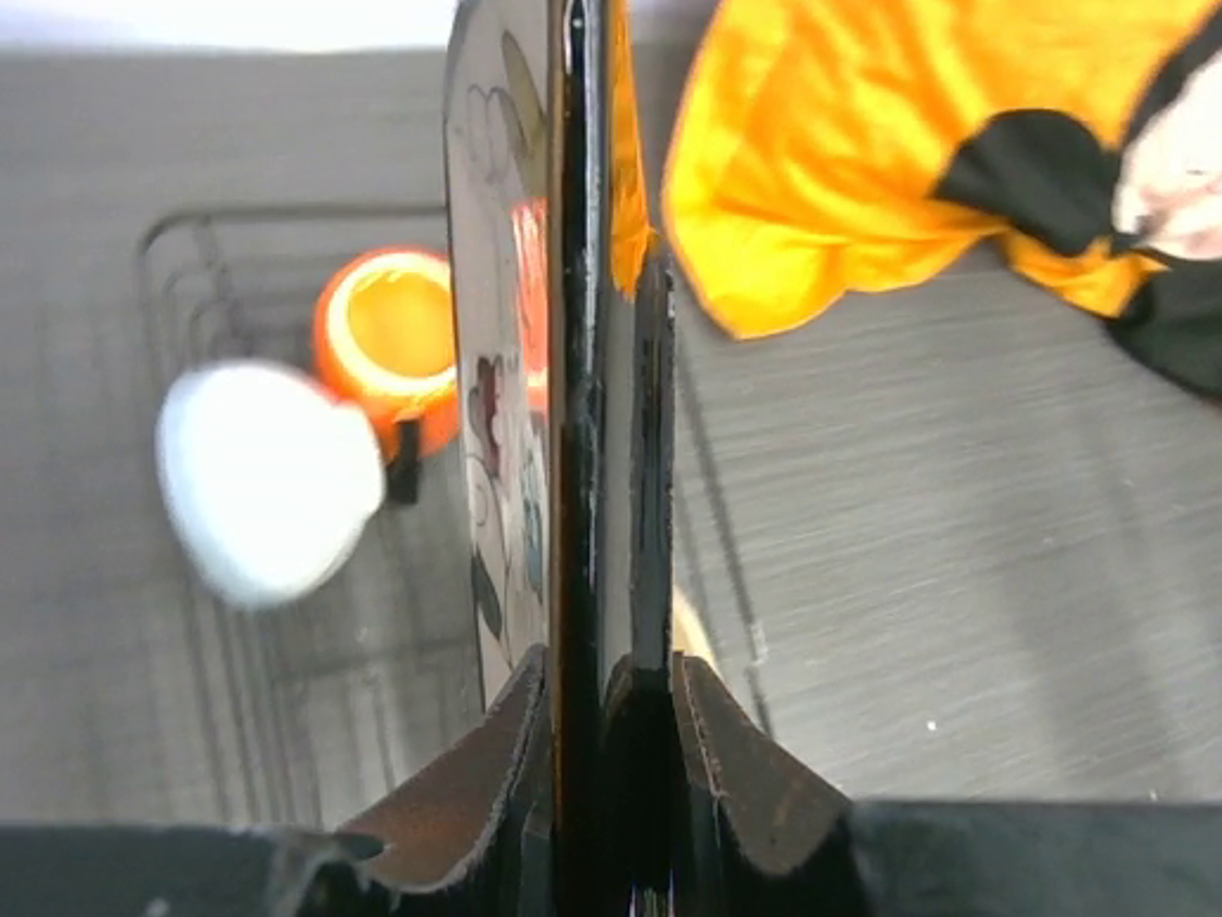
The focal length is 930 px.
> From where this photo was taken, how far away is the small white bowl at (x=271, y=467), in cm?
40.4 centimetres.
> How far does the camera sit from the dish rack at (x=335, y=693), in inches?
19.9 inches.
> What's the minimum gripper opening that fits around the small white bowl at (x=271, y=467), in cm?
9.5 centimetres.
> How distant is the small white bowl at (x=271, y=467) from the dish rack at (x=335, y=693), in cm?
15.4 centimetres.
